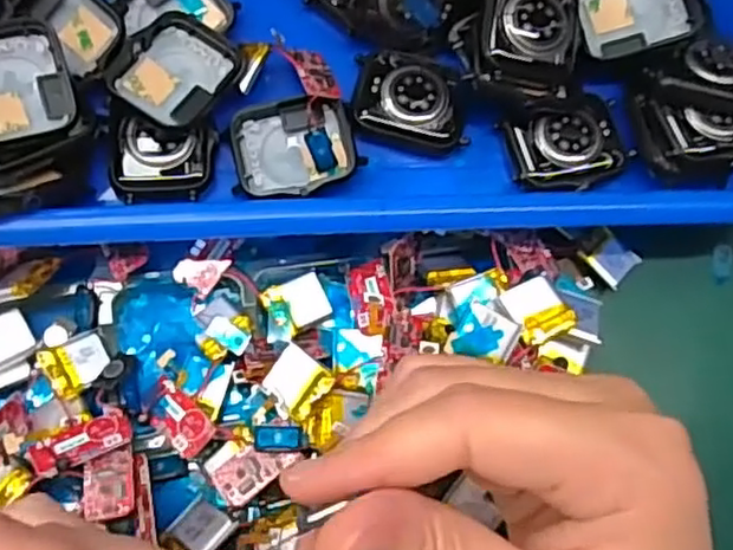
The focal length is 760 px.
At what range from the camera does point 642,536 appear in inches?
6.65

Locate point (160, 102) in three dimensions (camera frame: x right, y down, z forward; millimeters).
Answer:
(-72, -61, 260)

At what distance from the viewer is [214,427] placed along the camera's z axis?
24.7 centimetres

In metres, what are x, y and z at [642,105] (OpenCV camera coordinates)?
(0.102, -0.063, 0.286)

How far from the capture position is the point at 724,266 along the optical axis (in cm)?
30.4

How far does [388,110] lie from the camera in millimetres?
275

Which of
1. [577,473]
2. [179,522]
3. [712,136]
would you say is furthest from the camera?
[712,136]

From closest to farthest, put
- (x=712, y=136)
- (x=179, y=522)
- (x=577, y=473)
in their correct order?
(x=577, y=473), (x=179, y=522), (x=712, y=136)

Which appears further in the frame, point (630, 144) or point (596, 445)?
point (630, 144)

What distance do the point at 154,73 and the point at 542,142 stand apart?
14.2 centimetres

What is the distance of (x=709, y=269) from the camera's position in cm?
30.4

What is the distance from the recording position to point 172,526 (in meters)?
0.244

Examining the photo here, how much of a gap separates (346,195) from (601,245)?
99 millimetres

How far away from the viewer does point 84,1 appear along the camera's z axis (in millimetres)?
260

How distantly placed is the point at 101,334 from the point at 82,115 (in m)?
0.075

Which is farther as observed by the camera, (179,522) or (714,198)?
(714,198)

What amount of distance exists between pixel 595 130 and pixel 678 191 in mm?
36

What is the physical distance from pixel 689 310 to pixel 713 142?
0.067 m

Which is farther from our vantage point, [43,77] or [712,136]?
[712,136]

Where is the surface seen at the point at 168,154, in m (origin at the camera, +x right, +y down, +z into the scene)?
(-0.069, -0.042, 0.259)

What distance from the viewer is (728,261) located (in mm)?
305

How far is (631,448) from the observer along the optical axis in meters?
0.167

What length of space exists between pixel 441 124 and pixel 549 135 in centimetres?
3.9
